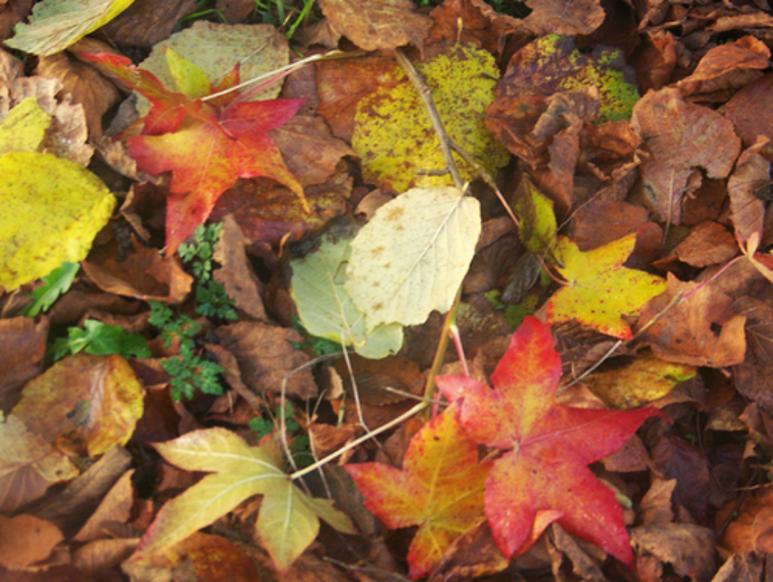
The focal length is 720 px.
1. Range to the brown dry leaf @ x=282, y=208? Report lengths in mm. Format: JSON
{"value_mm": 394}
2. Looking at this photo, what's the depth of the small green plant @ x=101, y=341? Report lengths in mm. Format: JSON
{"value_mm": 352}
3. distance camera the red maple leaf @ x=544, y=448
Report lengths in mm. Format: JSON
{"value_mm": 323}
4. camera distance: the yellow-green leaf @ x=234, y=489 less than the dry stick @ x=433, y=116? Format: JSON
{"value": true}
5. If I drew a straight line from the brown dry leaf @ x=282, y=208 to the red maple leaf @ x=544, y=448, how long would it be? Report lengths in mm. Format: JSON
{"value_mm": 186}
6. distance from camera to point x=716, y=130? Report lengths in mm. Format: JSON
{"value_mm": 397}
